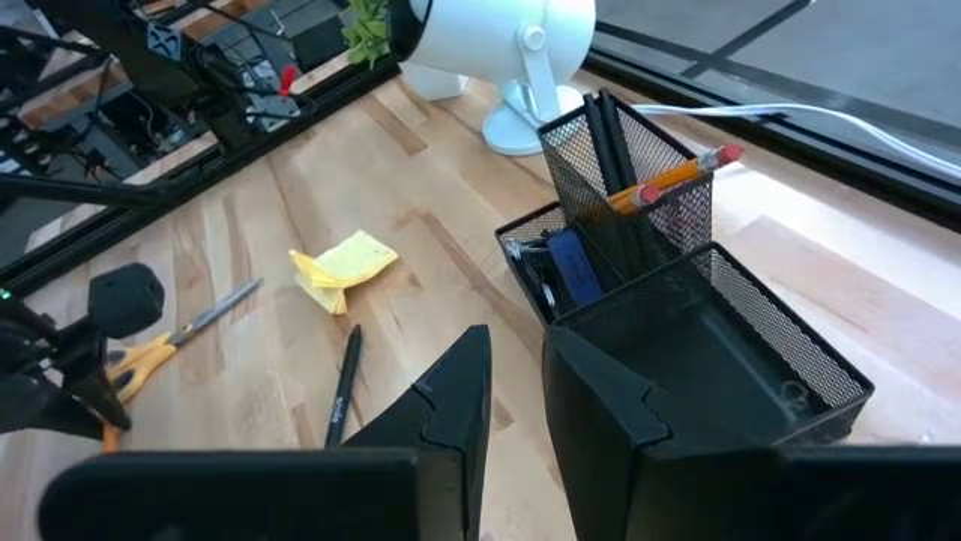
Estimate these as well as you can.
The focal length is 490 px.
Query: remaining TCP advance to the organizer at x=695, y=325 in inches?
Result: roughly 6.5 inches
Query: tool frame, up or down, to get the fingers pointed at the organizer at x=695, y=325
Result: down
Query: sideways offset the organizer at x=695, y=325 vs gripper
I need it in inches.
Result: right by 4.7 inches
